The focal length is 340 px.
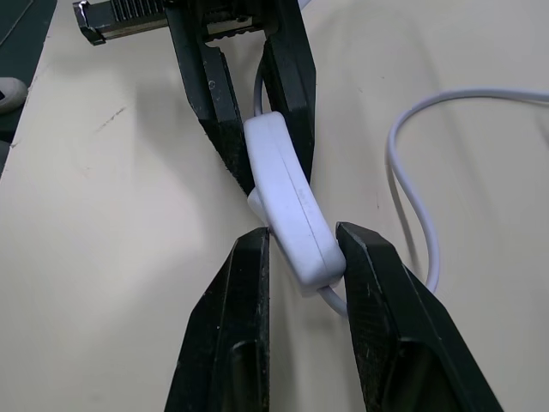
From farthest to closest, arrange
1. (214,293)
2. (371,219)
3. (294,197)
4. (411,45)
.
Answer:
1. (411,45)
2. (371,219)
3. (294,197)
4. (214,293)

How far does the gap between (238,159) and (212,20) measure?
0.056 metres

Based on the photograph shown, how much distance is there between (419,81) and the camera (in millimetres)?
191

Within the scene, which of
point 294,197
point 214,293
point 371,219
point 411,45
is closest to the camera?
point 214,293

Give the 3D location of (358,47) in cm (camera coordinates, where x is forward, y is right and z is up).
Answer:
(19.9, 5.3, 9.4)

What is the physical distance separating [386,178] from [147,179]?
114 millimetres

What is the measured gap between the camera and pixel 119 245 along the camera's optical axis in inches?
5.62

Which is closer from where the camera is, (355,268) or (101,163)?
(355,268)

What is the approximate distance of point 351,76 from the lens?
0.621ft

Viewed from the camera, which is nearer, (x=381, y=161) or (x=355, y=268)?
(x=355, y=268)

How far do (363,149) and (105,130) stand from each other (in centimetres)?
12.8

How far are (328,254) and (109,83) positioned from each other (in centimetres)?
15.2

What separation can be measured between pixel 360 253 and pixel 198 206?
91 millimetres

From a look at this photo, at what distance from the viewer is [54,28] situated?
0.190 meters

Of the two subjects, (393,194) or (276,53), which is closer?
(276,53)

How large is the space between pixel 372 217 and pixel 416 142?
0.171 feet

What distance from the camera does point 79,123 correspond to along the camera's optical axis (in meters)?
0.166

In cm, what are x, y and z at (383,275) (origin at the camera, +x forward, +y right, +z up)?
(7.2, 2.4, -1.5)

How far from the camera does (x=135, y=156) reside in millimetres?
160

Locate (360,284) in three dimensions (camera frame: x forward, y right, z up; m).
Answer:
(0.079, 0.021, -0.018)

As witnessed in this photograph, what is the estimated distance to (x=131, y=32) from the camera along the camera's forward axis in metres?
0.135

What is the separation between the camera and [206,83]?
0.367 feet

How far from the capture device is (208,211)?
15.1 centimetres
